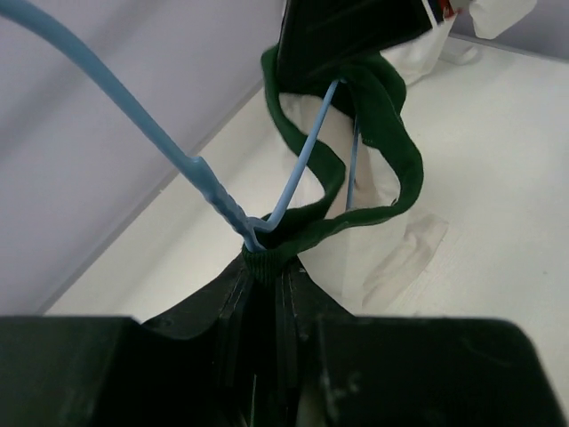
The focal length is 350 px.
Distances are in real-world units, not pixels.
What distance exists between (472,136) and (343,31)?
0.507 metres

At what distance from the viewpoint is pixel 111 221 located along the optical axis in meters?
0.673

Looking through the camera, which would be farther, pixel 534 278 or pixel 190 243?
pixel 190 243

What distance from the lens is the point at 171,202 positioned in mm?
673

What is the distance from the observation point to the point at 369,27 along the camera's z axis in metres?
0.157

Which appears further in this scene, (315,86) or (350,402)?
(315,86)

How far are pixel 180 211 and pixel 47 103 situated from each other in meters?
0.267

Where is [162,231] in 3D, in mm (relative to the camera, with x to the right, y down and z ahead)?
(-221, 24, 646)

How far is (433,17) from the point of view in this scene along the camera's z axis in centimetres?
14.6

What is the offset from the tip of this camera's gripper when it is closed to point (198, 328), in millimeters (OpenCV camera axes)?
(-10, 4, -83)

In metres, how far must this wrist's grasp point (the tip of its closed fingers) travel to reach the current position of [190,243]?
0.494

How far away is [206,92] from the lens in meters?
0.694

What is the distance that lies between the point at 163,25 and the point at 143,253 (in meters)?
0.392

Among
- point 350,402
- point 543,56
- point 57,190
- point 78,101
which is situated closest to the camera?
point 350,402

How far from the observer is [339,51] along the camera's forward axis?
0.552 ft

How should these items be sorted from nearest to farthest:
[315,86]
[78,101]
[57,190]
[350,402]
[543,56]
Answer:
[350,402], [315,86], [78,101], [57,190], [543,56]

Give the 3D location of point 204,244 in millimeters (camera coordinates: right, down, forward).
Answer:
(-135, 44, 610)

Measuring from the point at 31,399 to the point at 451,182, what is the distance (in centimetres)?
59.7

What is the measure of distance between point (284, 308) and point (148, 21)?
0.609m

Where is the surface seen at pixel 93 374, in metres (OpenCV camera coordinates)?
(-0.017, 0.014, 0.031)

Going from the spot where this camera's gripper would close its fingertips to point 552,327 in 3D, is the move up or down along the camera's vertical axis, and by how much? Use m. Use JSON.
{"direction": "down", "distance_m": 0.118}

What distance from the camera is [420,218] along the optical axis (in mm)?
532

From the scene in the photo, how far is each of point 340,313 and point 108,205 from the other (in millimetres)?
665

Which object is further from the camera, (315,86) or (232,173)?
(232,173)

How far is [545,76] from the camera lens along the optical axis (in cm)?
59.2

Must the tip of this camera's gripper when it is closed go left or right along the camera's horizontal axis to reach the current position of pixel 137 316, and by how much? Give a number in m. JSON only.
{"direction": "left", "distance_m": 0.235}

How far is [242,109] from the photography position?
74.3 cm
